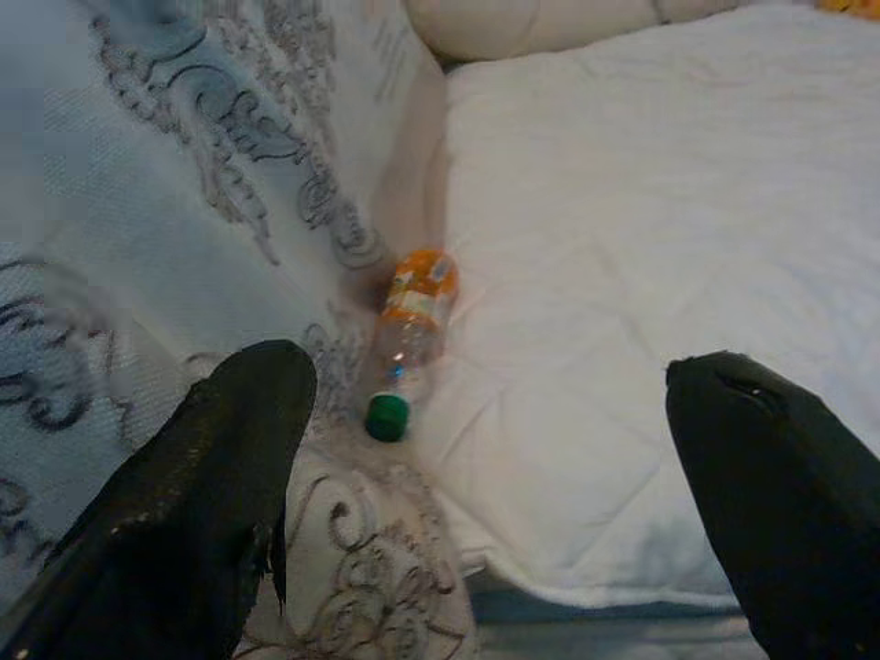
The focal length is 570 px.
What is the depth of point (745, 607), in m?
0.077
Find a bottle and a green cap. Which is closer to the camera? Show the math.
Bottle: at (410, 326), depth ≈ 43.8 cm
Green cap: at (389, 411), depth ≈ 38.7 cm
Comparison: 38.7 < 43.8
Closer: green cap
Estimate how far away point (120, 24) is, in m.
0.216
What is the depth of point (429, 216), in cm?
62.8
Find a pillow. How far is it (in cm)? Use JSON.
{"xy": [539, 19], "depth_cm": 109.9}
